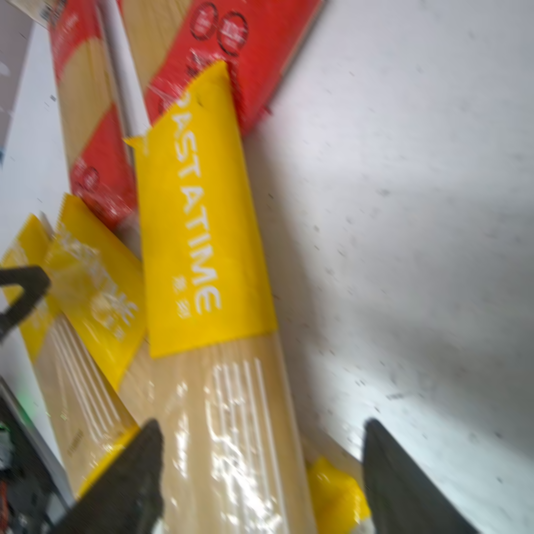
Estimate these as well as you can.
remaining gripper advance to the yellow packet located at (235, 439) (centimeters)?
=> approximately 3 cm
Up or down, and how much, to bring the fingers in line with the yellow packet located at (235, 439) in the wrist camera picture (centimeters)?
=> 4 cm down
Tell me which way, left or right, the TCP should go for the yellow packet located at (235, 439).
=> left
